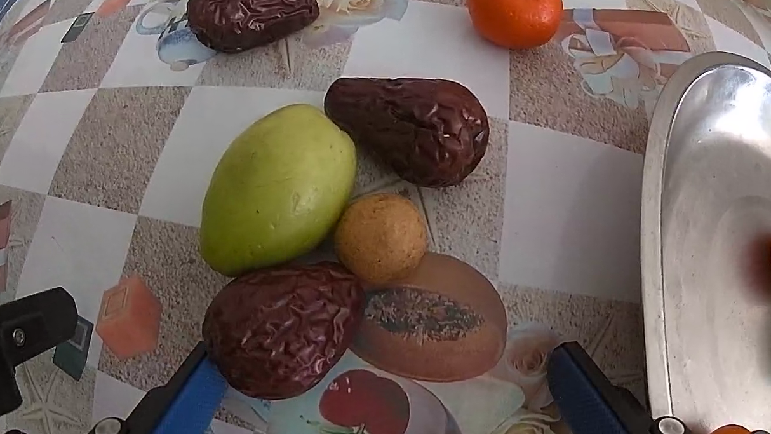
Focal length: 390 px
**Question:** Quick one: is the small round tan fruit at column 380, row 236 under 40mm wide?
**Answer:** Yes

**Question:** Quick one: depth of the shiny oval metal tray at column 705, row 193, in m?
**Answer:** 0.126m

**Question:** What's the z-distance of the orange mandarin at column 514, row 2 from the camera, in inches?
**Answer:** 4.8in

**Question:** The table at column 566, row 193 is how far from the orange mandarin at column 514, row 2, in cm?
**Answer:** 7.4cm

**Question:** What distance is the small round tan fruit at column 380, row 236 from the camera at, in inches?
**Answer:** 4.0in

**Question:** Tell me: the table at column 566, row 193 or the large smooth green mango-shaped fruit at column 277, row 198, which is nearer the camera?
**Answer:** The large smooth green mango-shaped fruit

